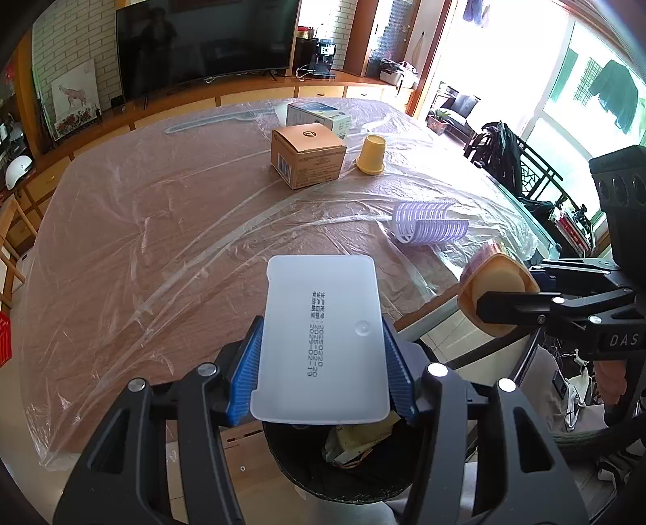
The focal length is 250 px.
1. If objects in the photo were listed from top to bottom, which of the jar or the yellow cup would come later?
The jar.
2. To give the yellow cup more sideways clearance from the jar, which way should the yellow cup be slid in the image, right or left?
Left.
3. Which should a helper touch first if told to work through the objects from left to right in this photo, the jar or the yellow cup?
The yellow cup.
